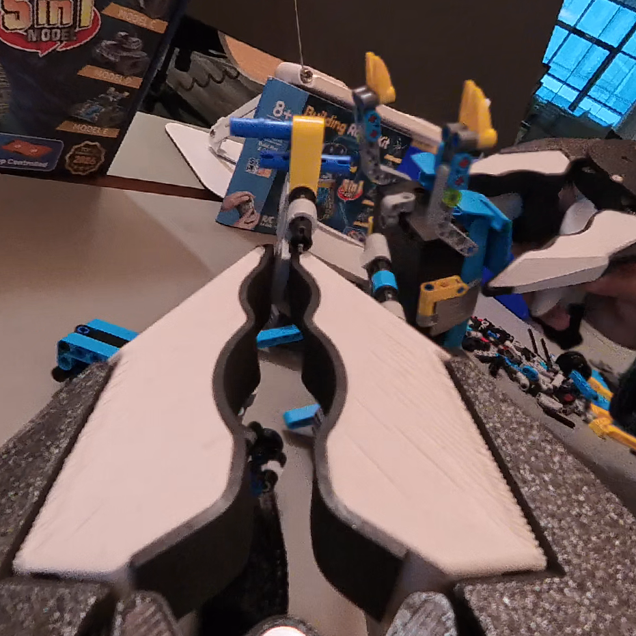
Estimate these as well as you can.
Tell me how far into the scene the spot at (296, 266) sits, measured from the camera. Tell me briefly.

Measured from the camera, the spot at (296, 266) is 12.4 centimetres away.

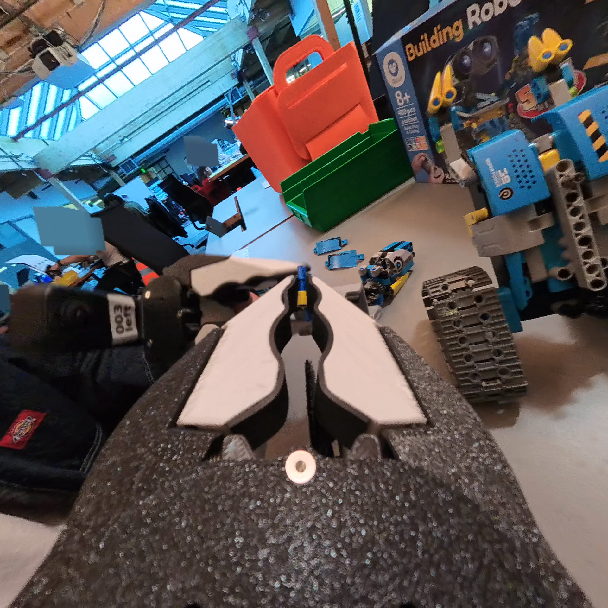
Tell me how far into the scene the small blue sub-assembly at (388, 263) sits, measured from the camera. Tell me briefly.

Measured from the camera, the small blue sub-assembly at (388, 263) is 31.1 centimetres away.

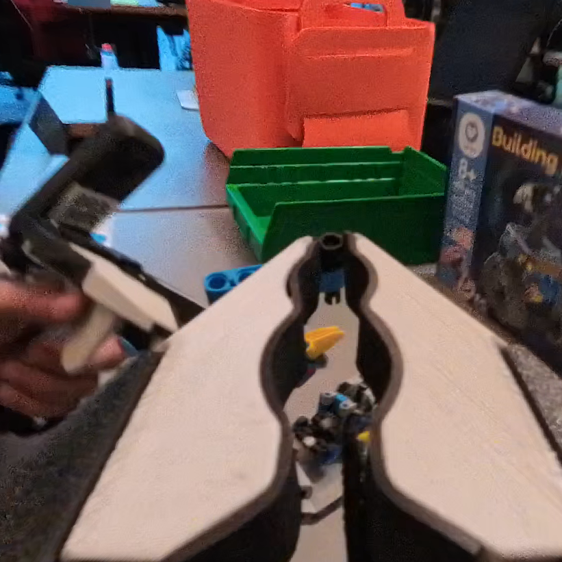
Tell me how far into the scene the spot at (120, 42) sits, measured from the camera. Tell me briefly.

Measured from the camera, the spot at (120, 42) is 328.9 centimetres away.

